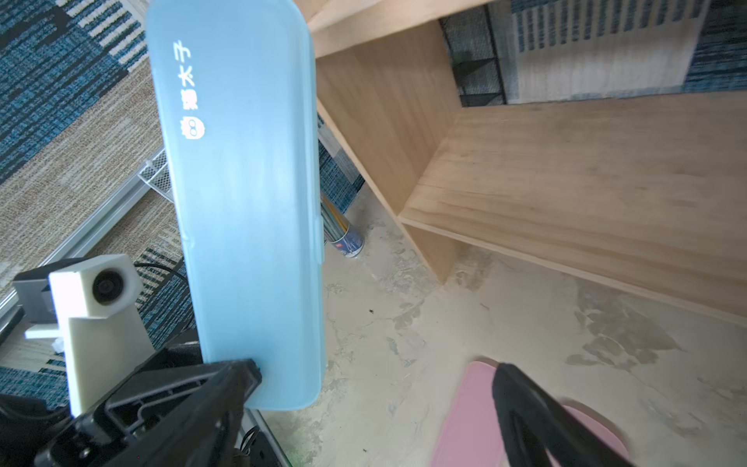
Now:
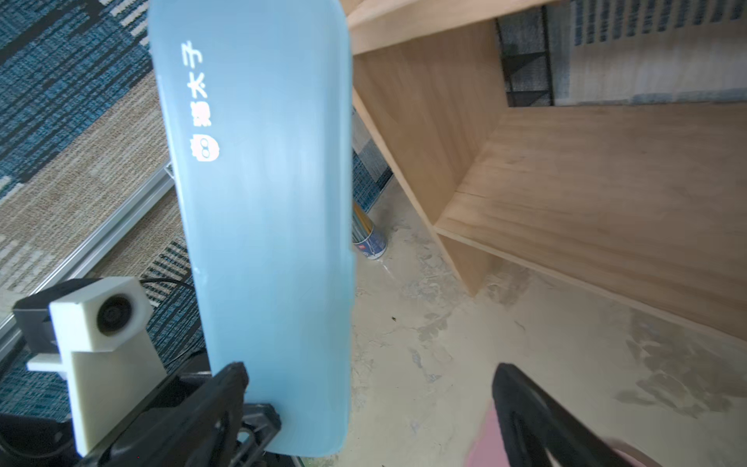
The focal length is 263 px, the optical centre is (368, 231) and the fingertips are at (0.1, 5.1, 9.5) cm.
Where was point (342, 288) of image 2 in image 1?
[312, 253]
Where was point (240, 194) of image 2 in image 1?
[222, 171]
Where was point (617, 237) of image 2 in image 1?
[547, 213]
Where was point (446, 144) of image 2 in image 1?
[404, 141]
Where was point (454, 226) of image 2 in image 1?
[416, 214]
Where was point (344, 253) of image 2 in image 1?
[311, 224]
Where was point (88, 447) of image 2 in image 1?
[82, 406]
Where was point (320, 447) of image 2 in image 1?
[297, 400]
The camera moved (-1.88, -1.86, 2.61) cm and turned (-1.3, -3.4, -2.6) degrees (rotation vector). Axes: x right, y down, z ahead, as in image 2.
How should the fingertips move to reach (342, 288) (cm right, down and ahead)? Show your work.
Match in image 1: (312, 253)
Lens distortion: small
With the camera's turn undone = (312, 253) rotated by (1.3, 3.4, 2.6) degrees = (327, 245)
Parallax in y = 245 - 288 = -43 px
Pixels from centre = 245 - 231 = 14 px
Depth = (focal length × move down - pixels from centre × move ahead) / parallax = (263 × (-1.86) - 14 × 2.61) / (-43) = (-489.18 - 36.54) / (-43) = -525.72 / (-43) = 12.2 cm
Right of the camera = (x - centre x) × depth / focal length = (342 - 368) × 12.2 / 263 = -1.2 cm
Down from the camera = (y - centre y) × depth / focal length = (288 - 231) × 12.2 / 263 = 2.6 cm
From the fingertips = (right, down, depth) - fingertips = (-1.2, 2.6, 12.2) - (0.1, 5.1, 9.5) = (-1.3, -2.5, 2.7) cm
Would the fingertips close on that exact spot? no
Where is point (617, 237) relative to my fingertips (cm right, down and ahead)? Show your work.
Match in image 1: (547, 213)
Lens distortion: small
With the camera's turn undone = (547, 213) rotated by (1.3, 3.4, 2.6) degrees = (572, 215)
Parallax in x = 572 - 617 = -45 px
Pixels from centre = 572 - 368 = 204 px
Depth = (focal length × move right - pixels from centre × move ahead) / parallax = (263 × (-1.88) - 204 × 2.61) / (-45) = (-494.44 - 532.44) / (-45) = -1026.88 / (-45) = 22.8 cm
Right of the camera = (x - centre x) × depth / focal length = (617 - 368) × 22.8 / 263 = 21.6 cm
Down from the camera = (y - centre y) × depth / focal length = (237 - 231) × 22.8 / 263 = 0.5 cm
From the fingertips = (right, down, depth) - fingertips = (21.6, 0.5, 22.8) - (0.1, 5.1, 9.5) = (21.5, -4.6, 13.3) cm
Would the fingertips close on that exact spot? no
